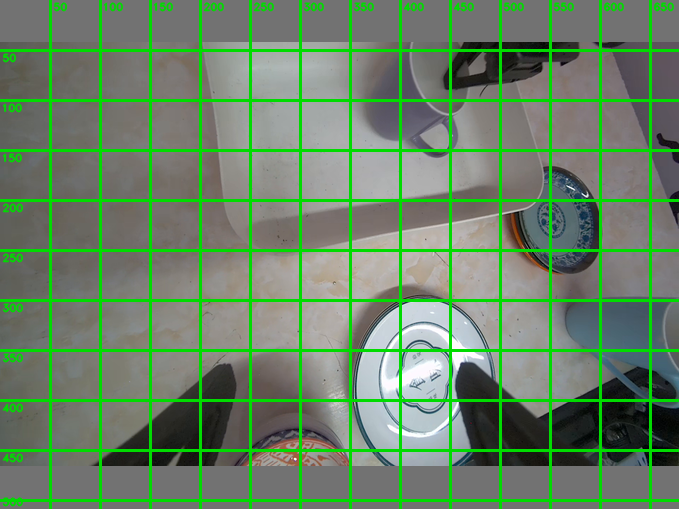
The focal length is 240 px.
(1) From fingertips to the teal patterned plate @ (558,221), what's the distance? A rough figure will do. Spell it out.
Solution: forty-four centimetres
